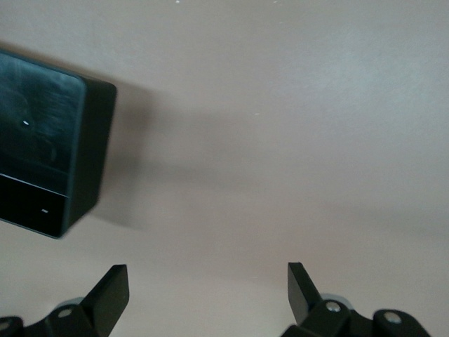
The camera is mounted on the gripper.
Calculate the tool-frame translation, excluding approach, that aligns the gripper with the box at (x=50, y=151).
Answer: left 11.2in, up 2.2in
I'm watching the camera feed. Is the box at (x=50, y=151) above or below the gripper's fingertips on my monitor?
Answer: above
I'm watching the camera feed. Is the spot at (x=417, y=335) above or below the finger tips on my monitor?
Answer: below
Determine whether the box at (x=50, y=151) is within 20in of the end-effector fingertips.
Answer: yes
